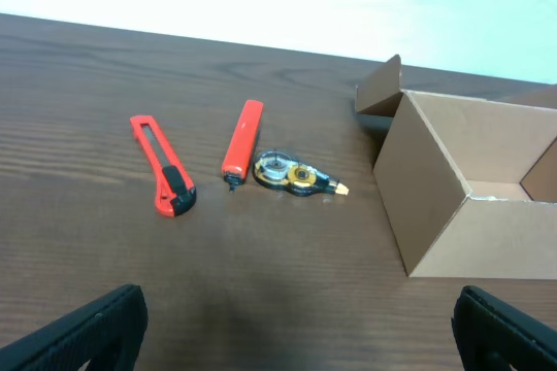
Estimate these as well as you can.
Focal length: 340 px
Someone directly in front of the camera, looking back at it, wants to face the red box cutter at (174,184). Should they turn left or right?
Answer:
right
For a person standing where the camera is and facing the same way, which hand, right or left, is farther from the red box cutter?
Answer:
right
